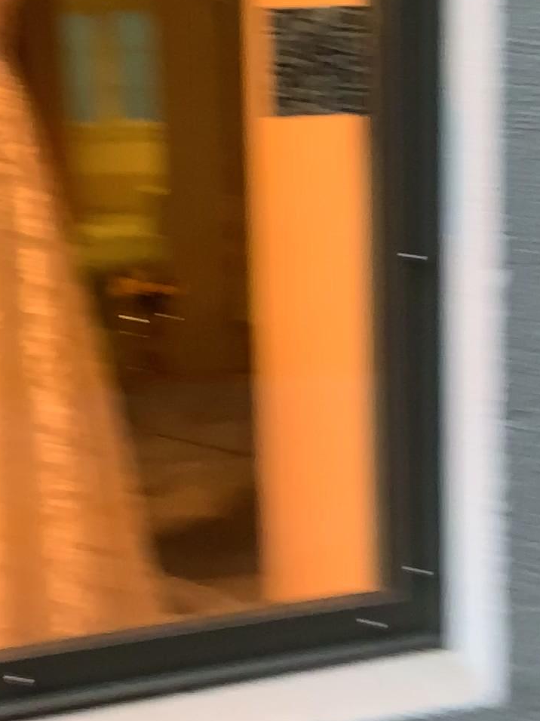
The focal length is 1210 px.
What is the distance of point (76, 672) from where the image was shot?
174cm

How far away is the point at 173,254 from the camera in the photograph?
474 cm

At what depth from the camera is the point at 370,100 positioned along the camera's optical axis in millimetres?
1719

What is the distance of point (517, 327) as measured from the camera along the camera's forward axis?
1669 millimetres

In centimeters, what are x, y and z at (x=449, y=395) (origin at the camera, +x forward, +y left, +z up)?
(167, -25, -5)

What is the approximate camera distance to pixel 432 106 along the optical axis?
1.65m

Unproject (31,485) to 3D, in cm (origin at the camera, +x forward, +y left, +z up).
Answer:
(235, 46, -24)

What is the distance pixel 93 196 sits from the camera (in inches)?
182

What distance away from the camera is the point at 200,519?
3.55 m

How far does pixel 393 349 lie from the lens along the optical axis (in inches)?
69.7

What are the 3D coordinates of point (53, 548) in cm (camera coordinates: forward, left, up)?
(240, 43, -37)

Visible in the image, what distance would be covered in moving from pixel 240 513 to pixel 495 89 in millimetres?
2217

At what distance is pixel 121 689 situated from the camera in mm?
1750
